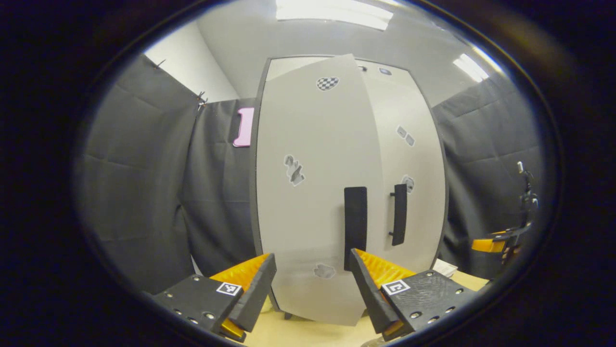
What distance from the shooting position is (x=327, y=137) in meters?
0.256

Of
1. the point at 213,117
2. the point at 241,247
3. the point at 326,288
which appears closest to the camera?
the point at 326,288

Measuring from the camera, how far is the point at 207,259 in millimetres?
690

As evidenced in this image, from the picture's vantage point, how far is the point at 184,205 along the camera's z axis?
0.717 m

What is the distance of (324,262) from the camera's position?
0.233m

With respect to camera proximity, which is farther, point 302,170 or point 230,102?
point 230,102

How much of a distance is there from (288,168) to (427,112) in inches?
17.90

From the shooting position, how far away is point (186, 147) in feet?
2.530

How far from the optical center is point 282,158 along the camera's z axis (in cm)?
29.5

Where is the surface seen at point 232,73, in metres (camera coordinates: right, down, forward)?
(-1.111, -1.713, 1.593)

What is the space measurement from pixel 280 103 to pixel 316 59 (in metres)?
0.189

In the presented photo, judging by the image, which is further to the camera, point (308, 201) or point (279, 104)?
point (279, 104)

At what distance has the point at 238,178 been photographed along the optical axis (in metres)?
0.843

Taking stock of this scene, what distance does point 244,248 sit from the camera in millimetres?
768

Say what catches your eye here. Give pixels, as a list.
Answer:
- pale yellow puff (265, 304)

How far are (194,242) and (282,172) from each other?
2.985 feet

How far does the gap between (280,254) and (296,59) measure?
58.1cm

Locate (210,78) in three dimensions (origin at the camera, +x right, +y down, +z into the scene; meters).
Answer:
(-1.154, -1.316, 1.188)
